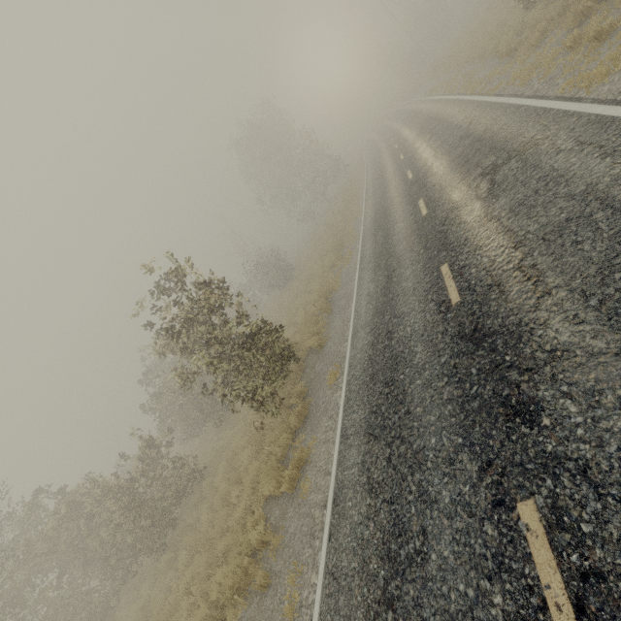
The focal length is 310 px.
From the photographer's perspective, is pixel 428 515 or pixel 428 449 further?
pixel 428 449

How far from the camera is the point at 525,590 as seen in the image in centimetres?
267

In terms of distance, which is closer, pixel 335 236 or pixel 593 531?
pixel 593 531

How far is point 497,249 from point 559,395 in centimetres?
318

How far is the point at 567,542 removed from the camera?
8.58 feet

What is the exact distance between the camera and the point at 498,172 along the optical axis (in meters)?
7.38

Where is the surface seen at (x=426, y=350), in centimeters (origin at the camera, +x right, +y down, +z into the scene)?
(215, 75, 577)

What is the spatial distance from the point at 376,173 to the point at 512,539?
24058mm

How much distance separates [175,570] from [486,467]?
1233cm

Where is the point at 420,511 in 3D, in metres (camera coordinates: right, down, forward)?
(1.41, 2.58, 3.98)

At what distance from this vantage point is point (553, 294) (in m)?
4.13

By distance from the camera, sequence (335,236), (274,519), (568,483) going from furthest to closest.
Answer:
(335,236), (274,519), (568,483)

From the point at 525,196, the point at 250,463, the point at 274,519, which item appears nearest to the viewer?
the point at 525,196

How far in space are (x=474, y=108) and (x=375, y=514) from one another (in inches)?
559

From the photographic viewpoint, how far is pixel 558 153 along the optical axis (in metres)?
5.87

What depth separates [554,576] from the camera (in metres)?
2.56

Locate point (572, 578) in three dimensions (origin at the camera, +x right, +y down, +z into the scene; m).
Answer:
(2.08, 2.13, 2.46)

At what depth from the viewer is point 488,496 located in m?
3.37

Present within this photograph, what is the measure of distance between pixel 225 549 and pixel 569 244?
10987mm
